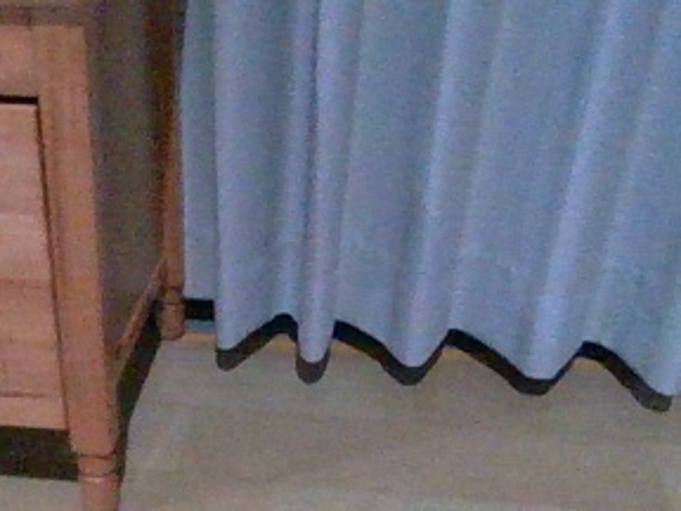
Compute the norm of the vector from pixel x=374, y=20 to pixel x=573, y=450. Use mm. 502 millimeters
Of pixel x=3, y=36 and pixel x=384, y=57, which sits deeper in the scene? Pixel x=384, y=57
How far is pixel x=377, y=251 to pixel x=384, y=57? Use mm. 207 millimeters
What's the depth to pixel x=27, y=412? Use mm. 765 millimeters
Checking: how far is pixel x=573, y=450 from my camera right now? Use mm. 1045 millimeters
